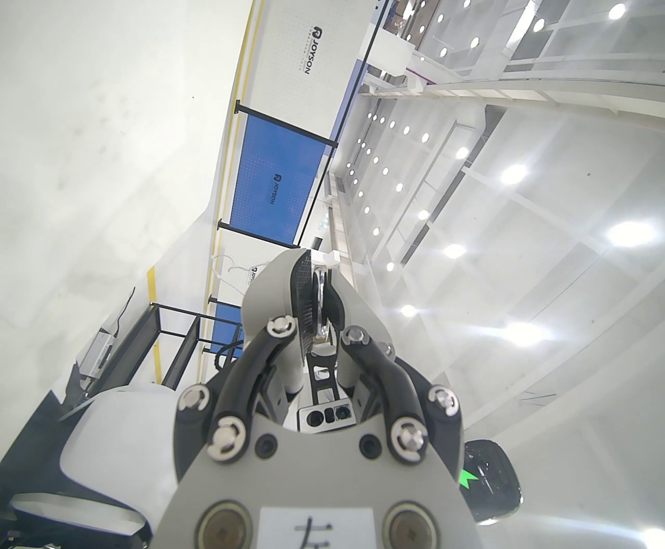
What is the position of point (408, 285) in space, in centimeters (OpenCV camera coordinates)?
(294.6, 27.0, 858.0)

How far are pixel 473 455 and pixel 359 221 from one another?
11339mm

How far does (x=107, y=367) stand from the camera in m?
1.621

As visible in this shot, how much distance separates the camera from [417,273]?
8.573m

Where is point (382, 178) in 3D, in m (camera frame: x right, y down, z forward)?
(2.661, -4.421, 11.085)

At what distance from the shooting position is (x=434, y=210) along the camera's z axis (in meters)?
8.811

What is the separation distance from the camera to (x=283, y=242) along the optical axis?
3.938 metres

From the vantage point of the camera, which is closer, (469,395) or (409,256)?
(469,395)

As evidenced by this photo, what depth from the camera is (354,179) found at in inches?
494.21

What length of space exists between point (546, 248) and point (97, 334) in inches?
317.87

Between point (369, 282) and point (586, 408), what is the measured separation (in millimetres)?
7076

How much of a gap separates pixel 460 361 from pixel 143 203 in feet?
26.137

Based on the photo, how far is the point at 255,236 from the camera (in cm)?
387.5

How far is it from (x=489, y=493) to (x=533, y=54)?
32.814 ft

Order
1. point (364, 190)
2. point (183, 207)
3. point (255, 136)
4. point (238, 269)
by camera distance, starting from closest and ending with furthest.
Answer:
point (183, 207), point (255, 136), point (238, 269), point (364, 190)

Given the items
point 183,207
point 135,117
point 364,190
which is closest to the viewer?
point 135,117

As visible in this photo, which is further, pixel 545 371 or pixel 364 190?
pixel 364 190

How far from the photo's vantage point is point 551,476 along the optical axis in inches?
173.54

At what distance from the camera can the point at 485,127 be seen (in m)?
7.879

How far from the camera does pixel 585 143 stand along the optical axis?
205.75 inches

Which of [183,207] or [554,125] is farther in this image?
[554,125]

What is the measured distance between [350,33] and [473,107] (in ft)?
27.822

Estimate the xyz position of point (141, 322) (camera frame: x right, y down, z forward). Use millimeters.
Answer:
(-1550, 386, 2064)
